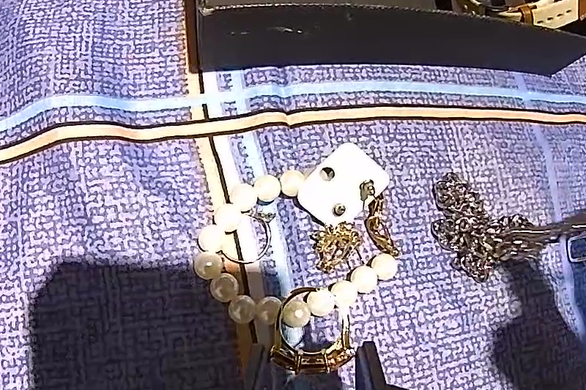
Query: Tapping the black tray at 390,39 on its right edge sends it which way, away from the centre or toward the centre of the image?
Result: toward the centre
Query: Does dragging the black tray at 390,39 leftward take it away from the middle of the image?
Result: no
